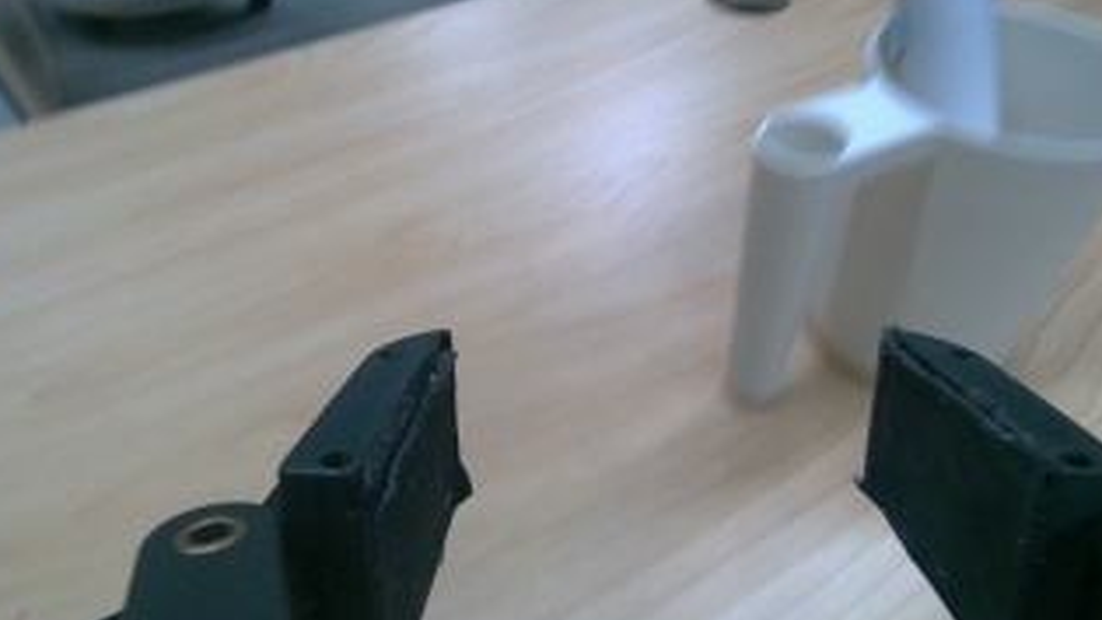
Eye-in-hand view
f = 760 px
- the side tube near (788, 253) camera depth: 18.7 cm
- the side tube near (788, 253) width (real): 1.9 cm
